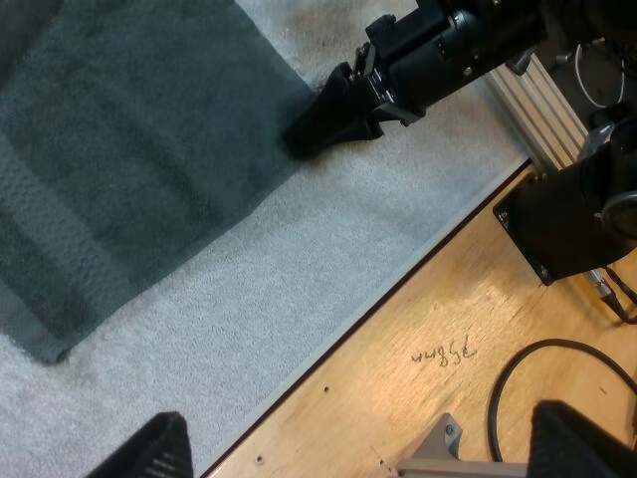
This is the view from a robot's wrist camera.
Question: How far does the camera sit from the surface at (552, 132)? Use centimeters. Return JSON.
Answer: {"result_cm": 58.1}

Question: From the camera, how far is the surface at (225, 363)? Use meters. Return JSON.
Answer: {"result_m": 0.408}

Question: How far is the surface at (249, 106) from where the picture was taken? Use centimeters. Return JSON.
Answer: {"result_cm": 46.0}

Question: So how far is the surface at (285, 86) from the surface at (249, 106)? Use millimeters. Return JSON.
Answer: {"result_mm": 38}

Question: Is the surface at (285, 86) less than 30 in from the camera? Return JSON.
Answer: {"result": true}

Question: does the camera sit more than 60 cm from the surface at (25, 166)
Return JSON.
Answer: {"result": false}

